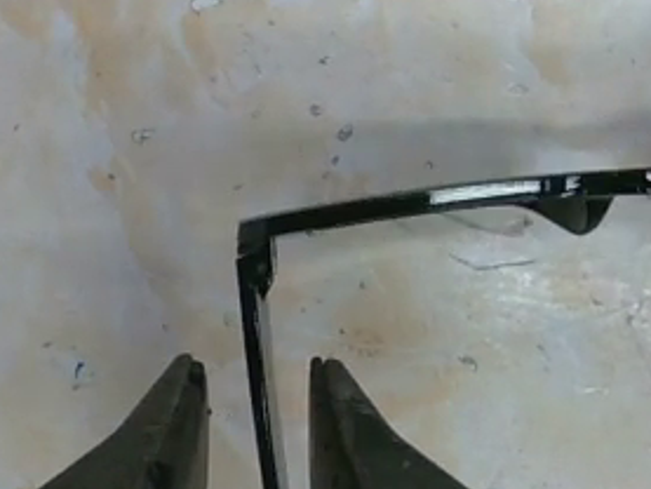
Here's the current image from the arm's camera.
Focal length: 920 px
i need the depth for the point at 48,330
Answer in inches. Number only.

7.8

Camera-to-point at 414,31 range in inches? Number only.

7.4

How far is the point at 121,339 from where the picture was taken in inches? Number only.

7.8

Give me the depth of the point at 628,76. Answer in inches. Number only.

7.4

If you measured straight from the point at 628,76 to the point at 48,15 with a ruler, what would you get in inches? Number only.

4.7

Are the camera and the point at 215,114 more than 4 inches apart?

Yes.

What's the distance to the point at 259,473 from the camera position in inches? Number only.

7.9

